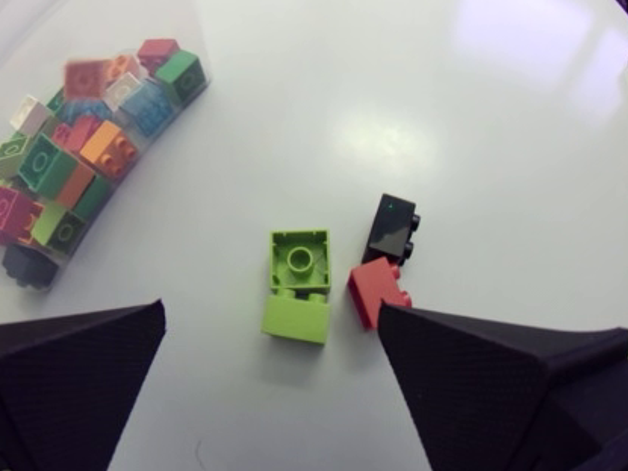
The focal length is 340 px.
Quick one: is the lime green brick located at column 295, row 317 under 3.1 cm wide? yep
